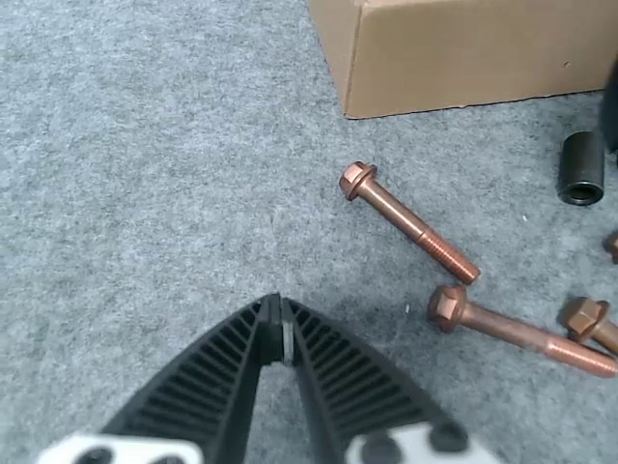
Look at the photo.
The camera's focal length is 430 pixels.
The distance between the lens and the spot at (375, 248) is 20.1 centimetres.
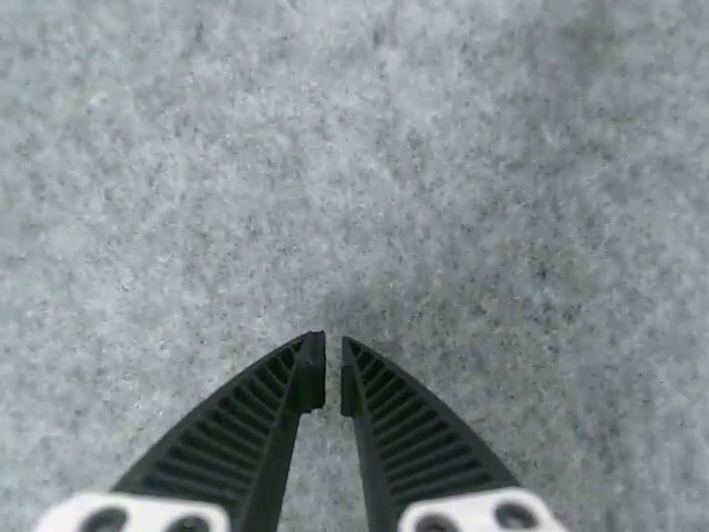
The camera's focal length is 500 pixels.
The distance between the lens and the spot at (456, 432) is 9.4 centimetres.
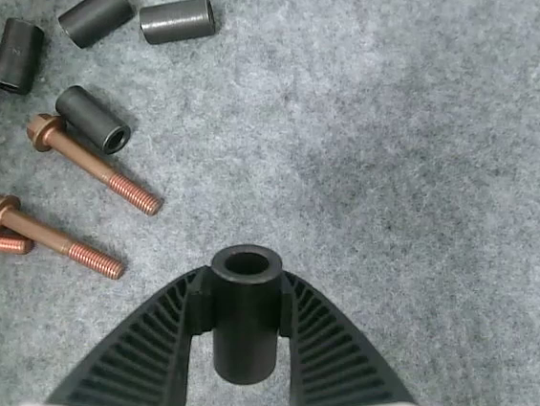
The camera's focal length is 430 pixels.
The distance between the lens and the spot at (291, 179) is 21.7 centimetres.
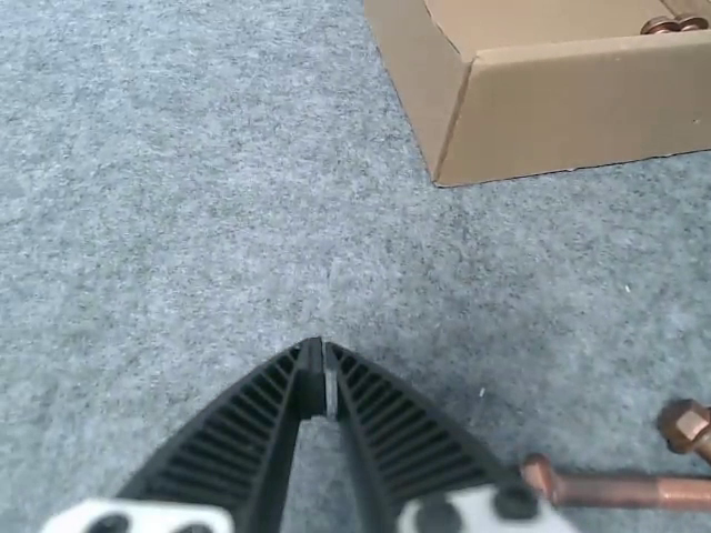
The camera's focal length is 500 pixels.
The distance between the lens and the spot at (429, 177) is 23.0 centimetres.
